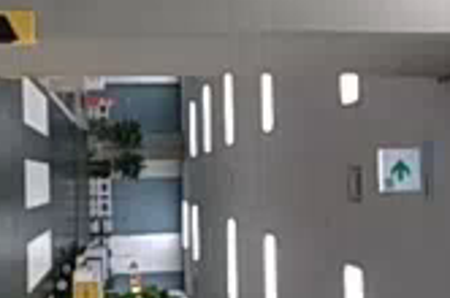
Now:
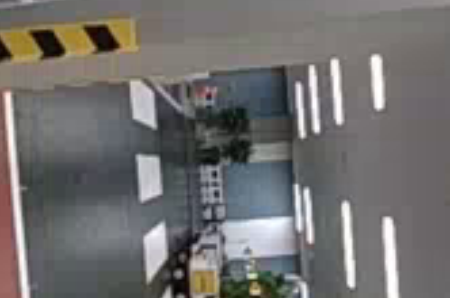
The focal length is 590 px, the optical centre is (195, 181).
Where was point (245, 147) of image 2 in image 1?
[136, 162]
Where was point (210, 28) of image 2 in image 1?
[110, 29]
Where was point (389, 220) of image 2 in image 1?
[270, 236]
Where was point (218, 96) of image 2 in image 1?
[112, 109]
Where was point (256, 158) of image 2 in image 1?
[146, 174]
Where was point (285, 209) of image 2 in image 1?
[173, 226]
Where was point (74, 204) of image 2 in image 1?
out of view
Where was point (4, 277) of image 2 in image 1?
out of view
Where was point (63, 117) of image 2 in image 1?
out of view
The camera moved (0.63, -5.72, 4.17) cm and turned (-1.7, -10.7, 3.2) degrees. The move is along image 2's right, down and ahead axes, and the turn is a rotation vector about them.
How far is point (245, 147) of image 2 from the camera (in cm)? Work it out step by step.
In image 1: (136, 162)
Lens distortion: small
With the camera's turn undone = (136, 162) rotated by (1.7, 10.7, -3.2) degrees = (245, 145)
Shift in y = 145 - 147 = -2 px, too small to triangulate
Estimated depth ≈ 1269.7 cm
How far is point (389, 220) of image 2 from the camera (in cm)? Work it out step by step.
In image 1: (270, 236)
Lens distortion: small
With the camera's turn undone = (270, 236) rotated by (1.7, 10.7, -3.2) degrees = (388, 213)
Shift in y = 213 - 220 = -7 px, too small to triangulate
Estimated depth ≈ 626.7 cm
